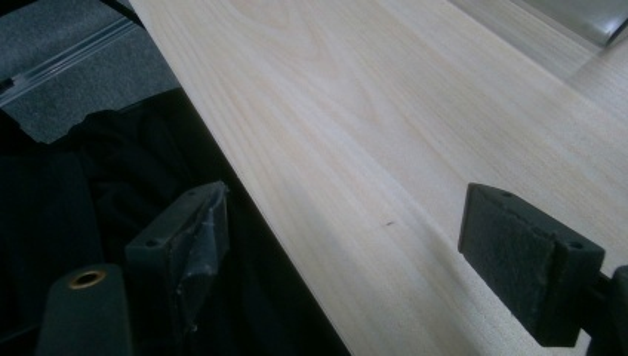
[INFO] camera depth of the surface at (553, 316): 2.6 in
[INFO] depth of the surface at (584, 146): 4.9 in
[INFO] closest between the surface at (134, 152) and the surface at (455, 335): the surface at (455, 335)
